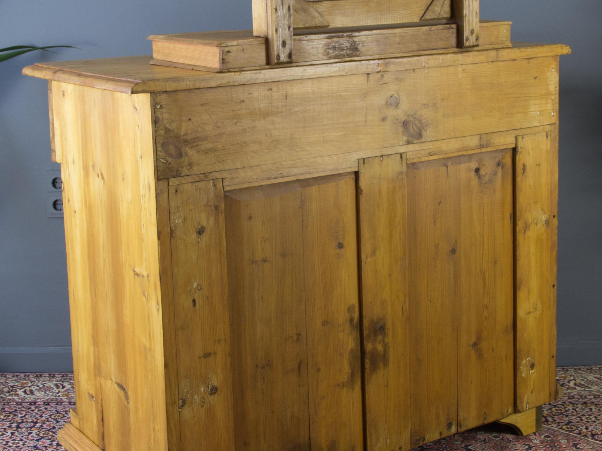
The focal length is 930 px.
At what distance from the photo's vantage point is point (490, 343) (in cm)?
254

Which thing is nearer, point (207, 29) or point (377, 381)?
point (377, 381)

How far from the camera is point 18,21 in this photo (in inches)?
119

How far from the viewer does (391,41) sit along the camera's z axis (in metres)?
2.22

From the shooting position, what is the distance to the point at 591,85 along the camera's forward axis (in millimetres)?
3040

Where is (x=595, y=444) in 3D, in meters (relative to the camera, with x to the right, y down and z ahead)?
(0.82, 0.60, 2.64)

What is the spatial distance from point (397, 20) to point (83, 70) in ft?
2.51

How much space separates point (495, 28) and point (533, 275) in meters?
0.69

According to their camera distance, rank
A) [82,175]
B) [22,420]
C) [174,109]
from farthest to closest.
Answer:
[22,420] > [82,175] > [174,109]

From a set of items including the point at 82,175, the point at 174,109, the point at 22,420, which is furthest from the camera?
the point at 22,420

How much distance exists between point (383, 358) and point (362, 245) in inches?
11.9

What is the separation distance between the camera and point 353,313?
2.28m

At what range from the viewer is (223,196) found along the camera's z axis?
6.67ft

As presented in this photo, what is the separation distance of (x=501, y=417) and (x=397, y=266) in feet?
1.99

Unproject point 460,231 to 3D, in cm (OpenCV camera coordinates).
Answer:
(41, 1, 242)

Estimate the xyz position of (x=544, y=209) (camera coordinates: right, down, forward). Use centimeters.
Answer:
(67, -5, 255)

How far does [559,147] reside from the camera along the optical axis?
2.97m

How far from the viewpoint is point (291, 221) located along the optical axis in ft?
7.05

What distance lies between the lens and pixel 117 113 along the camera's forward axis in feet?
6.62

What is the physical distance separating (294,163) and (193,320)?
0.42 m

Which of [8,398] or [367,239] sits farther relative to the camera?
[8,398]

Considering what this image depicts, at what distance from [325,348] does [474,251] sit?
498mm

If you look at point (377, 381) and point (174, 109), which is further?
point (377, 381)
